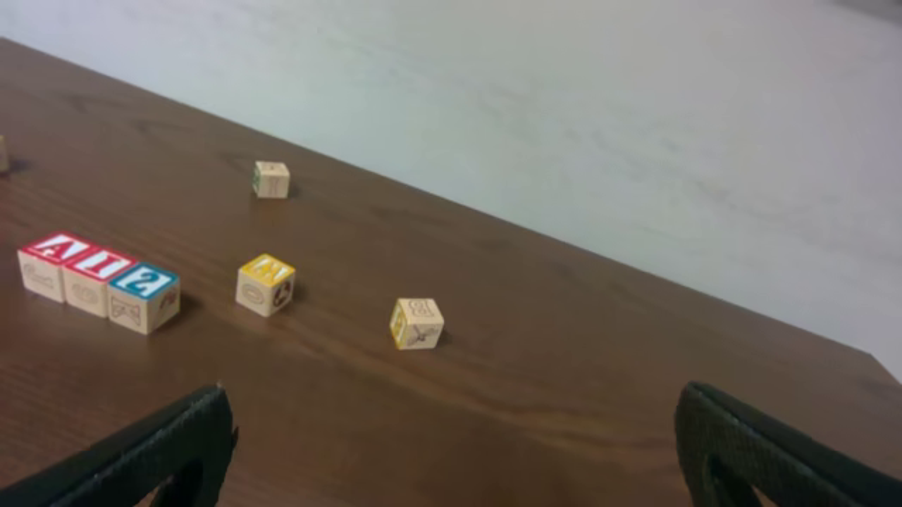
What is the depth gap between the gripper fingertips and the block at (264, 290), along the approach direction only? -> Something like 8.5 in.
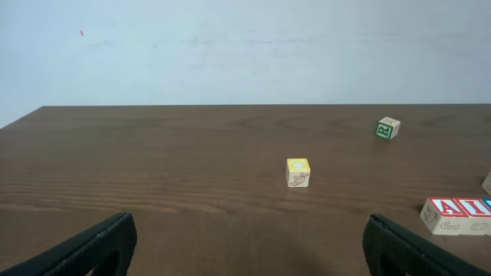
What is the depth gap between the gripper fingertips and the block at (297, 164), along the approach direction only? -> Something like 9.1 in.
